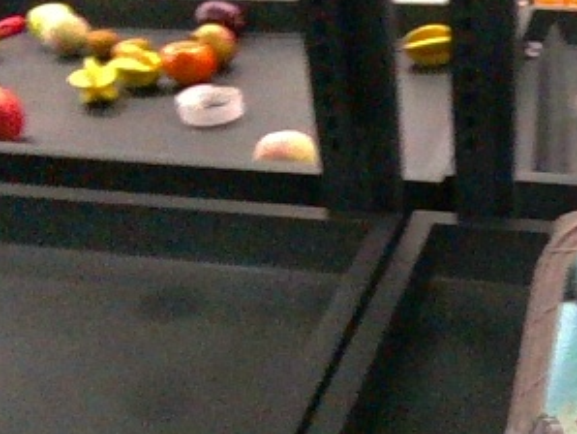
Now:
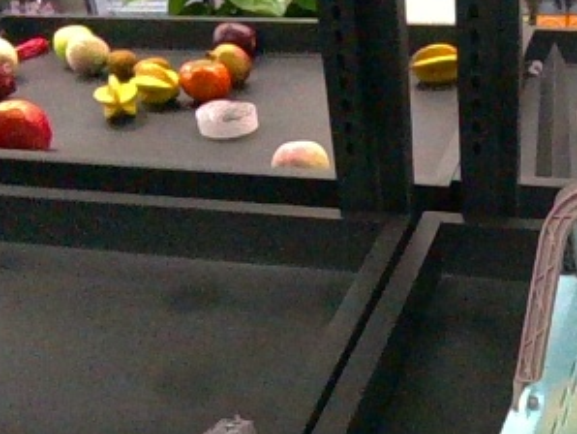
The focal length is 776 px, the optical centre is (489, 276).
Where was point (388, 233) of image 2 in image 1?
[375, 235]
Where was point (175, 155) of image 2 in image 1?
[154, 147]
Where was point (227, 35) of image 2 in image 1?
[211, 15]
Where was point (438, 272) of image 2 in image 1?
[429, 275]
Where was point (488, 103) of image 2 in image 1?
[483, 95]
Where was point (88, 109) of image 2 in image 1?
[63, 94]
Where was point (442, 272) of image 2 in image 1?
[433, 275]
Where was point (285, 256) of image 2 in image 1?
[267, 258]
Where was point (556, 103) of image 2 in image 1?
[555, 89]
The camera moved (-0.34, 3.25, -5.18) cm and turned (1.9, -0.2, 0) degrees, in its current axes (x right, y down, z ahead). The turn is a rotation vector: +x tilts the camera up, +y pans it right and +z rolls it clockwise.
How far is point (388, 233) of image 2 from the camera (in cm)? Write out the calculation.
Match in image 1: (375, 235)
Lens distortion: small
With the camera's turn undone = (375, 235) rotated by (-1.9, 0.2, 0) degrees = (378, 261)
Parallax in y = 261 - 233 = 28 px
Pixels from centre = 261 - 276 = -15 px
Depth = (focal length · move down - pixels from centre · move ahead) / parallax = (776 · 3.25 - (-15) · (-5.18)) / 28 = (2522 - 77.7) / 28 = 2444.3 / 28 = 87.3 cm
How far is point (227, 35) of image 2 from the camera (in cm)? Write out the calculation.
Match in image 1: (211, 15)
Lens distortion: small
With the camera's turn undone = (211, 15) rotated by (-1.9, 0.2, 0) degrees = (217, 44)
Parallax in x = 217 - 227 = -10 px
Pixels from centre = 217 - 489 = -272 px
Depth = (focal length · move right - pixels from centre · move ahead) / parallax = (776 · (-0.34) - (-272) · (-5.18)) / (-10) = (-263.84 - 1408.96) / (-10) = -1672.8 / (-10) = 167.3 cm
